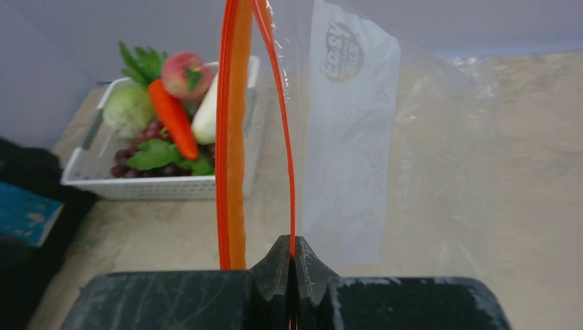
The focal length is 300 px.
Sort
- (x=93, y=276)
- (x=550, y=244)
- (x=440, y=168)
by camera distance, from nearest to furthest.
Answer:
1. (x=550, y=244)
2. (x=440, y=168)
3. (x=93, y=276)

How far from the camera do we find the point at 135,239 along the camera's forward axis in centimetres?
45.7

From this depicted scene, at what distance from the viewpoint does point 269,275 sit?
8.8 centimetres

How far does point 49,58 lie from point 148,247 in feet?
1.682

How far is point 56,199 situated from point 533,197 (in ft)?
2.066

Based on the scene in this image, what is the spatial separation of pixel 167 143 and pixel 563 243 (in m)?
0.496

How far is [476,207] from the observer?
339 mm

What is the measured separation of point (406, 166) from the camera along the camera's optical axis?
0.386 meters

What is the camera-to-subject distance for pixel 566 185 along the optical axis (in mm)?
323

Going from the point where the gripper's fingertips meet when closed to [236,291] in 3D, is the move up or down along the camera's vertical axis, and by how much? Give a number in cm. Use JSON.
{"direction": "up", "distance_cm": 2.3}

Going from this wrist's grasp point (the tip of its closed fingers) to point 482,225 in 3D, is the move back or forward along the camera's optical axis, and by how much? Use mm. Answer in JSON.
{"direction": "forward", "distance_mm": 182}

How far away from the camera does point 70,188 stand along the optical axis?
18.15 inches

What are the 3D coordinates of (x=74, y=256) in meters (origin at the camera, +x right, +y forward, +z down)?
(-0.358, 0.475, 0.142)

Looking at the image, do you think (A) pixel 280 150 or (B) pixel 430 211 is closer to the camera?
(B) pixel 430 211

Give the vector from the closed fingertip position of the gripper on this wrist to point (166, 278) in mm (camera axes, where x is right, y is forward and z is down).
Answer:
(-12, -113, -24)

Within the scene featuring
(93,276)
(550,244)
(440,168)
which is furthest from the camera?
(93,276)

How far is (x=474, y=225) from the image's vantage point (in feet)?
1.084

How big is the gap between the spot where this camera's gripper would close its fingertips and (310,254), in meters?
0.037

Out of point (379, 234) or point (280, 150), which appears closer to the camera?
point (379, 234)

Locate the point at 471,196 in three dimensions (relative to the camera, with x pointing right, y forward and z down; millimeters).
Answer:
(205, 346, 32)

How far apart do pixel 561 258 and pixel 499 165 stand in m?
0.113

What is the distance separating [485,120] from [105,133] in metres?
0.595

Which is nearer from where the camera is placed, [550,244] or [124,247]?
[550,244]

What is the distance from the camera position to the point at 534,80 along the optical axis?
1.287 feet

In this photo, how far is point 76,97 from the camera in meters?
0.692

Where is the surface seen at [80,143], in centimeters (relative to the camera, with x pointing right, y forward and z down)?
(-34.7, 47.4, -4.1)

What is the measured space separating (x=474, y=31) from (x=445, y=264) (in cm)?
32.7
